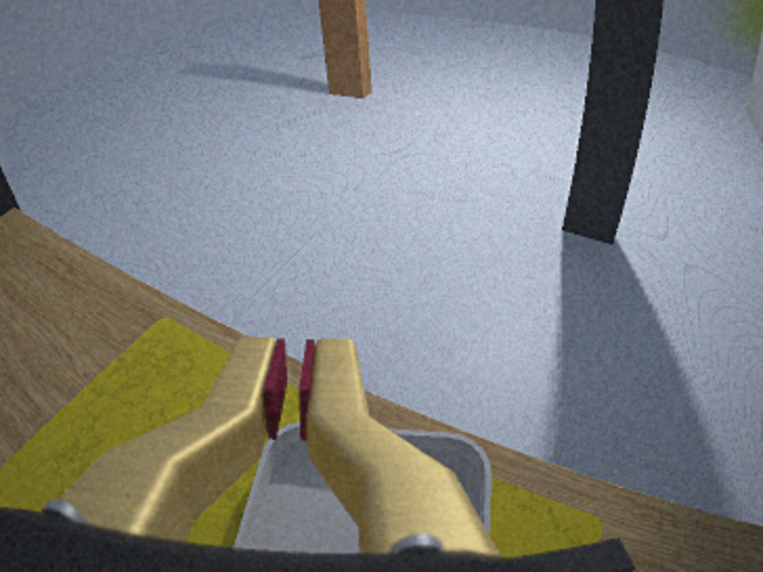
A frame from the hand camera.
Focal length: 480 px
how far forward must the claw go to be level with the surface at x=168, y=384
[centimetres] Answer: 31.7 centimetres.
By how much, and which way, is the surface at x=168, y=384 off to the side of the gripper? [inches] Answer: 6.8 inches left.
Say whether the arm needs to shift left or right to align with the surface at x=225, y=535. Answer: Left.
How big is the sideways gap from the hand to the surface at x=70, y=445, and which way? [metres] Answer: 0.269 metres left.
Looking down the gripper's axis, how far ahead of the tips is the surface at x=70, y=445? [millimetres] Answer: 242 millimetres.
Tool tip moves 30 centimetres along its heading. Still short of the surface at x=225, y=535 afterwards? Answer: No.
